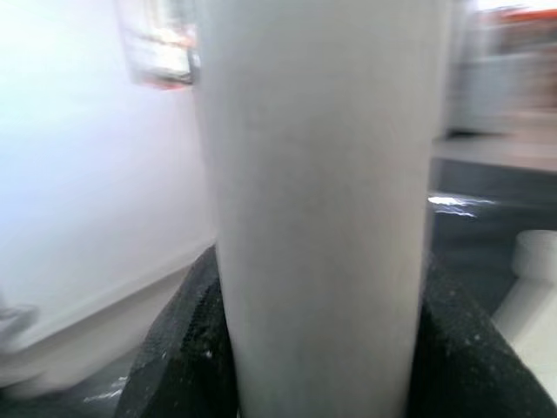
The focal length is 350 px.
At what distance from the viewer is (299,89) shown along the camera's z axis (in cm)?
4.3

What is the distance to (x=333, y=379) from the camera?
55mm

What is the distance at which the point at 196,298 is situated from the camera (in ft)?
0.210

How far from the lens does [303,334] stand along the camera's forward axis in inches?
2.09

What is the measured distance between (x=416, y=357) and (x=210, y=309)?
0.037m

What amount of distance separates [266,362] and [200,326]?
13mm

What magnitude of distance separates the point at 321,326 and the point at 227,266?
0.017 metres

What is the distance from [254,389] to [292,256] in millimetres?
27

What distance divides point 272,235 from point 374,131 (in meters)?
0.020

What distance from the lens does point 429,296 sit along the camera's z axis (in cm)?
6.1

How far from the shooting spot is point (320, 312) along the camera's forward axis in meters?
0.052

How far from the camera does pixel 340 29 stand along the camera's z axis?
4.1cm

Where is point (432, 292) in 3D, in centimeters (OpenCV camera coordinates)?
(2.7, 1.5, 6.2)

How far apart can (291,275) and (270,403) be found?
2.5 cm

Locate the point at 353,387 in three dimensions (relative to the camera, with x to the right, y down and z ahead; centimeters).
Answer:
(1.2, 2.9, 5.6)

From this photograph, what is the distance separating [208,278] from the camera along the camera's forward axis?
6.7cm

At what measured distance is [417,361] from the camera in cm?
6.2

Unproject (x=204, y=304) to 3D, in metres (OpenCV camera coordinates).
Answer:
(-0.013, 0.017, 0.062)
